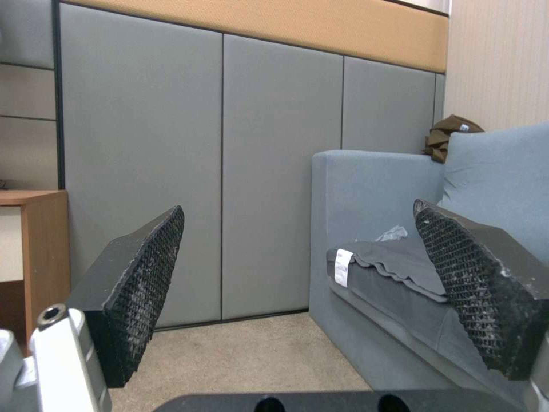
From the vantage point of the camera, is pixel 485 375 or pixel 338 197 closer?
pixel 485 375

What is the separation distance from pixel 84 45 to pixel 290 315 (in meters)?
1.022

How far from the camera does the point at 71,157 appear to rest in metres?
0.911

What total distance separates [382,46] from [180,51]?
31.56 inches

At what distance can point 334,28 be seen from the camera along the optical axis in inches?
42.90

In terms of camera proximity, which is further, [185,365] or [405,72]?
[405,72]

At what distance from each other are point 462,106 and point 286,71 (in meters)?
0.812

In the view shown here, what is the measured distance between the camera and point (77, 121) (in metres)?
0.901

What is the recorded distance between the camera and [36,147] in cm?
89.0

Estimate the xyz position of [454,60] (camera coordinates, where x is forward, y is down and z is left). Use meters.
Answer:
(1.259, -0.496, -0.810)

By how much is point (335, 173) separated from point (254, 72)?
0.405m

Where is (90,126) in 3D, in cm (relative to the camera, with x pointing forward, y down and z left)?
(91.2, -19.7, 61.2)

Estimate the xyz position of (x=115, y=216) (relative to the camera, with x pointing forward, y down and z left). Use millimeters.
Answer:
(966, 26, 559)

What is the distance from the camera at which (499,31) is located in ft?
3.513

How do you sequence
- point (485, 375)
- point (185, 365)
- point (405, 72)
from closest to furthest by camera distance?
point (485, 375), point (185, 365), point (405, 72)

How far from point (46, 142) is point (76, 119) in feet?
0.358

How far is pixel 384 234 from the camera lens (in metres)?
1.103

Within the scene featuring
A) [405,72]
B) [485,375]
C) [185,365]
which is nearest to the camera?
[485,375]

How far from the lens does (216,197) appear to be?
1.043 metres

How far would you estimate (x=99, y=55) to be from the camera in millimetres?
891

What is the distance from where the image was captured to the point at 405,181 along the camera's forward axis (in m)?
1.117

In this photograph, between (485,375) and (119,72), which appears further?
(119,72)

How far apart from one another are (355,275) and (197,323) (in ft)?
2.069
